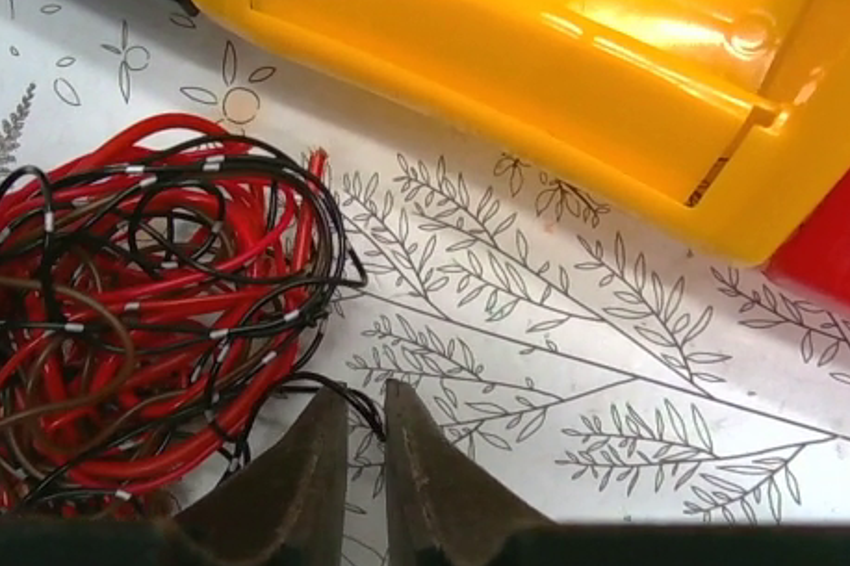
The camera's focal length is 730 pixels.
**Is the floral-printed table cover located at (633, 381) positioned to the left or right of the gripper in this frame?
a: right
b: left**
a

**Is the arm lined up on the yellow bin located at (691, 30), give or take 3.7 centimeters?
a: Yes
b: No**
b

**I need the approach-axis distance from the fingertips to the yellow bin.
a: 6.3 centimeters
b: 3.6 centimeters
c: 2.0 centimeters**
a

